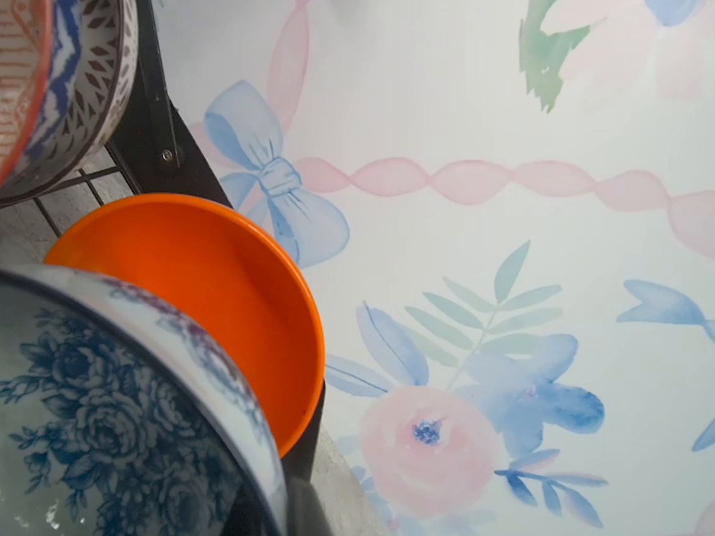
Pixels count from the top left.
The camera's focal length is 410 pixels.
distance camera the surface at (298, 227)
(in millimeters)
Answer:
Approx. 330 millimeters.
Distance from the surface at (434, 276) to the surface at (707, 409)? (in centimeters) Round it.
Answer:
Approx. 23 centimeters.
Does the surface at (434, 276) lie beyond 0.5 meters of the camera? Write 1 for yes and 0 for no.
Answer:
0
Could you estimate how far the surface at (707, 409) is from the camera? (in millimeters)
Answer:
Approx. 374 millimeters.
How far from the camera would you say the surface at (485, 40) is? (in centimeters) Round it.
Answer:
Approx. 28 centimeters.
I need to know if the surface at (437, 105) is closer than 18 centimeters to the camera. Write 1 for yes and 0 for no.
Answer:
0
